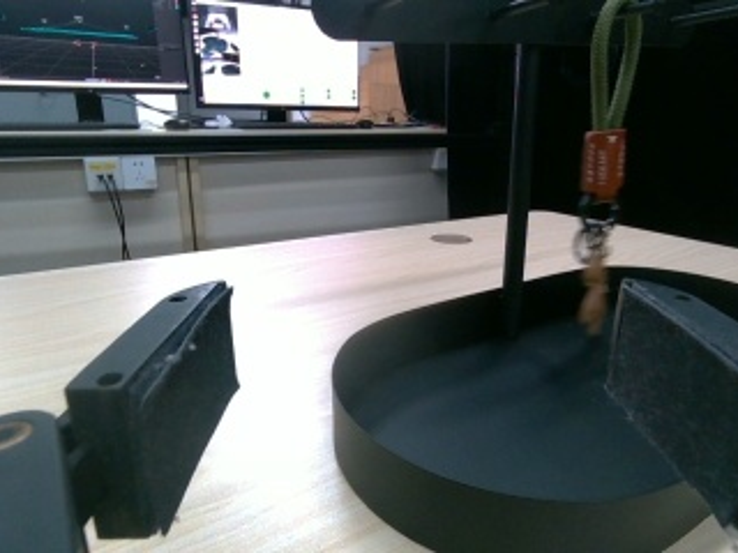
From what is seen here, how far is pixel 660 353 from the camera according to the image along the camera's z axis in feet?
0.27

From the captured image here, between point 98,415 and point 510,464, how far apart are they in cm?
17.3

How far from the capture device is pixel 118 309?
0.37 metres

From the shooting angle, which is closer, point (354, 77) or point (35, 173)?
point (35, 173)

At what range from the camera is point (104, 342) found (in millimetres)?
317

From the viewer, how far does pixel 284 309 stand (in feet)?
1.21

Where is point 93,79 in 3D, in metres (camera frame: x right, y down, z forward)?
(-0.767, -0.549, 1.392)

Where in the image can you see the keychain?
[603, 208]

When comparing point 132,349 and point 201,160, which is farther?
point 201,160

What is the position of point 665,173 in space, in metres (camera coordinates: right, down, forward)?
(0.595, -0.206, 0.993)

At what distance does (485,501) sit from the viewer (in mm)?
147

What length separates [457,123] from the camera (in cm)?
141.9

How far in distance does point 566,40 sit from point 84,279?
0.42m

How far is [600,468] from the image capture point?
0.20m

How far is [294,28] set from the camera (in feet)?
5.50

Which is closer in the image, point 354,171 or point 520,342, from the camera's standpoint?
point 520,342

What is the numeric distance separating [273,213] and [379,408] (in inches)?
53.48

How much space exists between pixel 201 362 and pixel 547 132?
1269 millimetres
